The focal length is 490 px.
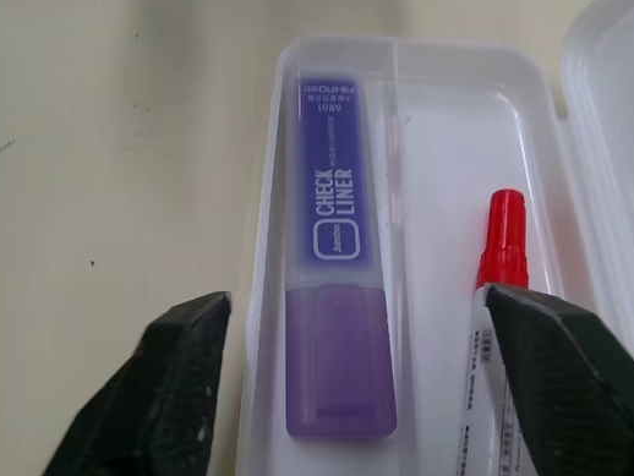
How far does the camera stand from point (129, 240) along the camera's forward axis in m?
0.14

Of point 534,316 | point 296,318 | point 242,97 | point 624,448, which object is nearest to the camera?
point 624,448

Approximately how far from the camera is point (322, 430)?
0.10 m

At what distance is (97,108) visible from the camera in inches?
6.49

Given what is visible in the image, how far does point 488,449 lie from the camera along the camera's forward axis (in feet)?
0.35

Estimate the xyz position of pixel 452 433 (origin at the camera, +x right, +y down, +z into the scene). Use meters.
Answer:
(0.033, 0.047, 0.115)

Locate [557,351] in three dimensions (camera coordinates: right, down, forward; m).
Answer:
(0.037, 0.018, 0.074)

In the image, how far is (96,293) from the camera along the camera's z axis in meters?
0.14

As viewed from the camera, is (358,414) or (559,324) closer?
(559,324)

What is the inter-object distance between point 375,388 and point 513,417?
3.1 cm

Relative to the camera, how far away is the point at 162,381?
0.223 ft

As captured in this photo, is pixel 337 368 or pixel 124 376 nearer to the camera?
pixel 124 376

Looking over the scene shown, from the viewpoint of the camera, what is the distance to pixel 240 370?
4.79 inches

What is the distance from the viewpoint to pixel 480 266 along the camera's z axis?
13.4 cm

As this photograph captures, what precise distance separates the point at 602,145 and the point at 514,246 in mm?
59

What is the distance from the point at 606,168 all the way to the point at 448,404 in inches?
3.65

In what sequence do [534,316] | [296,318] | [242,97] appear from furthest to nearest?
[242,97], [296,318], [534,316]

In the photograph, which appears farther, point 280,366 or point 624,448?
point 280,366

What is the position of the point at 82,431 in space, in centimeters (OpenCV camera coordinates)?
(-3.1, 2.5, 6.3)

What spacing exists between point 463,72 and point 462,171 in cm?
4.0

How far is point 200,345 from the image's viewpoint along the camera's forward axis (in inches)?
3.28

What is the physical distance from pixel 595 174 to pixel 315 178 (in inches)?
3.47

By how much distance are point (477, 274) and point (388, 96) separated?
7.1cm
